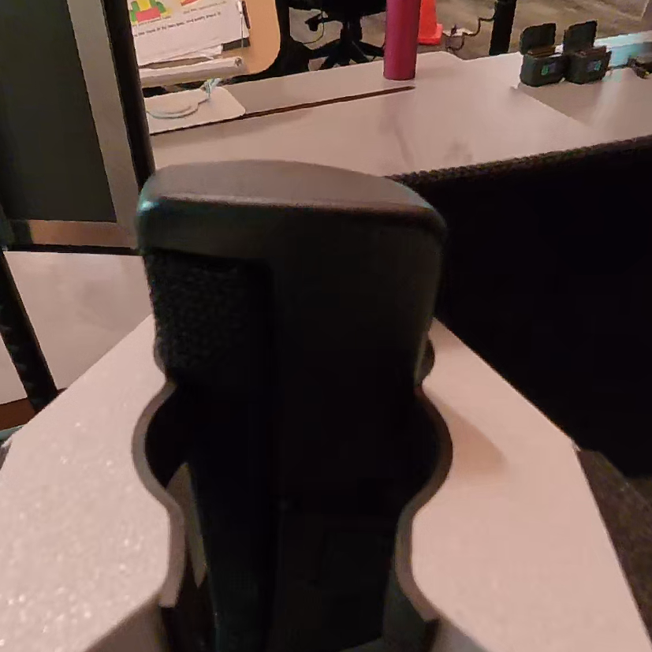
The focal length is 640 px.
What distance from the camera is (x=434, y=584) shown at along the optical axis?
0.072 meters

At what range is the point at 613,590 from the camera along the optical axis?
0.238 feet

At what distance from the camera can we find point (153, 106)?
1.144 metres

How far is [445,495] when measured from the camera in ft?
0.279

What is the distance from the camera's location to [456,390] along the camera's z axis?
0.108 metres

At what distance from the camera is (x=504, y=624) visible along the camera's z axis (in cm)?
6.8

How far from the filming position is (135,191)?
44.8cm

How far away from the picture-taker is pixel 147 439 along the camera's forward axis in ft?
0.310
